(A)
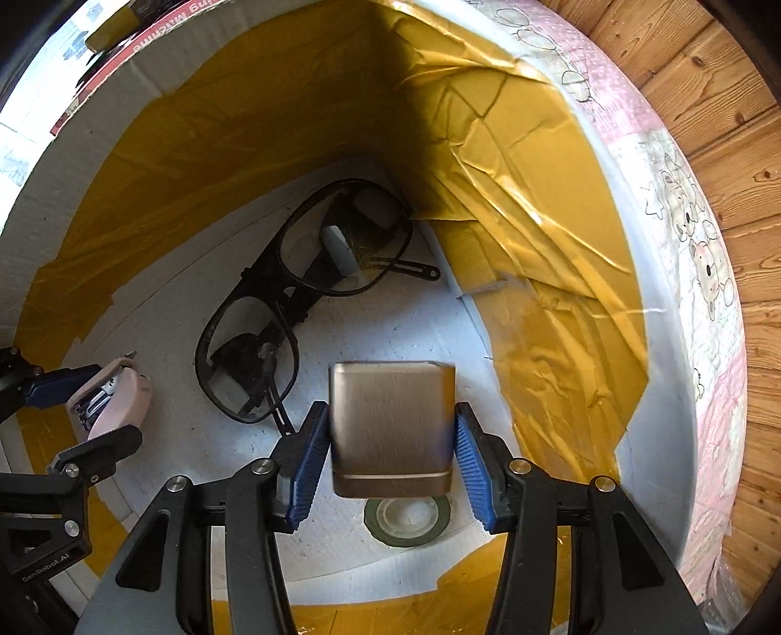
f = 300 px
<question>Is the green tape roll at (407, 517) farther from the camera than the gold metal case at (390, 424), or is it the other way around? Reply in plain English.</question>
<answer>That's the green tape roll.</answer>
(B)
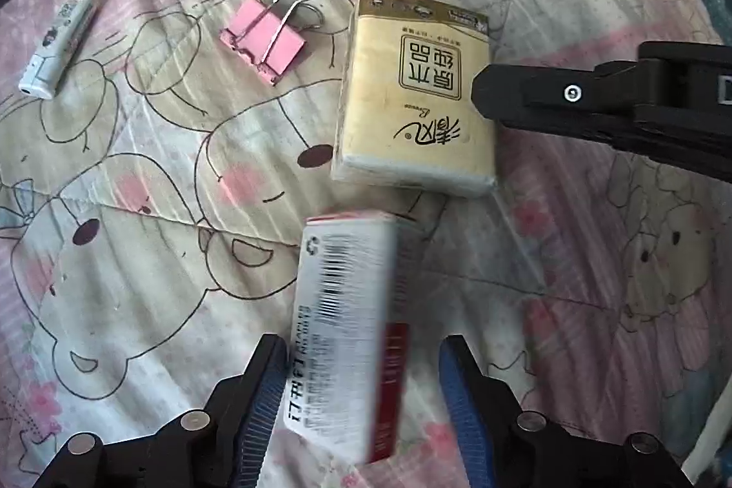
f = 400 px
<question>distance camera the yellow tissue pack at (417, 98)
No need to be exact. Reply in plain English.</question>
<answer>Somewhere near 122 mm.</answer>
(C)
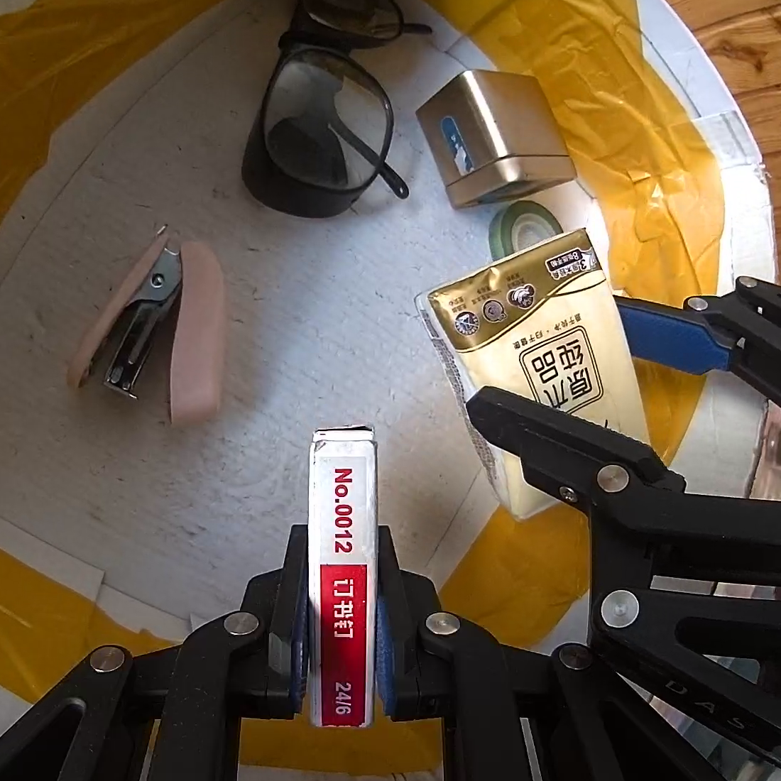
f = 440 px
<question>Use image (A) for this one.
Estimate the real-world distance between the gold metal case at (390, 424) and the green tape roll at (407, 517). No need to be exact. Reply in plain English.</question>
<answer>My estimate is 81 mm.</answer>
